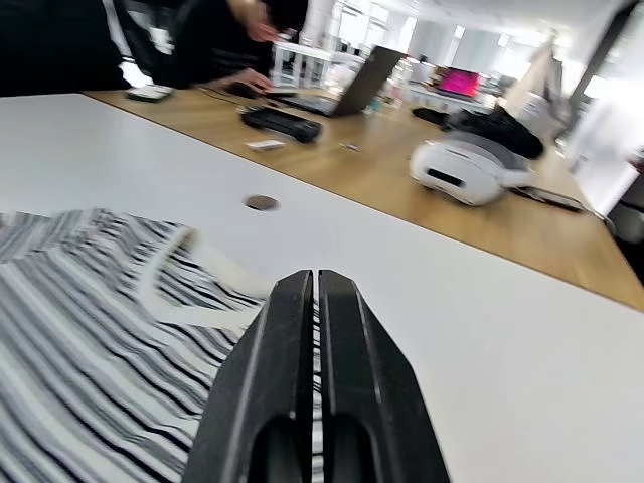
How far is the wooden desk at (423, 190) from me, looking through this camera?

roughly 0.572 meters

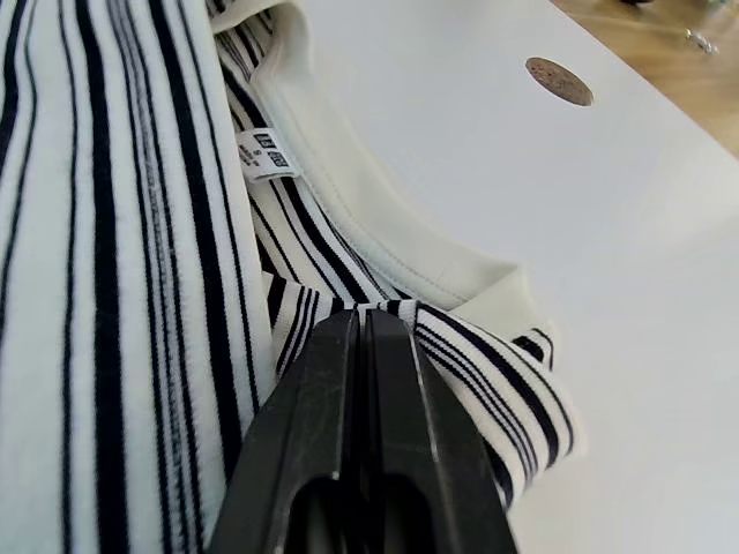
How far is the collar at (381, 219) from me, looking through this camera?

roughly 0.121 meters

